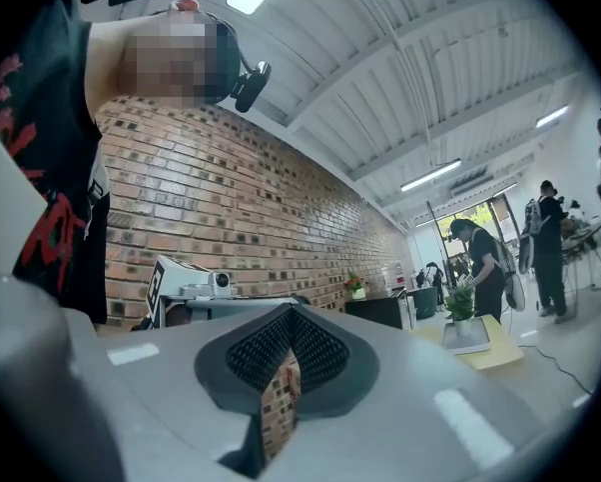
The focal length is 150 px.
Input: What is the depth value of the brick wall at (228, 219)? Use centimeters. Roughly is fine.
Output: 67
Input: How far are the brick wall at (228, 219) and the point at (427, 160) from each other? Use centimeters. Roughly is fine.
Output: 351
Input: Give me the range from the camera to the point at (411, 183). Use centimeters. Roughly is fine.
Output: 222
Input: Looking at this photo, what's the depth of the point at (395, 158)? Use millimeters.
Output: 1917
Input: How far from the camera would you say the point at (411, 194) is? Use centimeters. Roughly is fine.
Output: 313
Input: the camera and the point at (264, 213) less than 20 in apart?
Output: No.
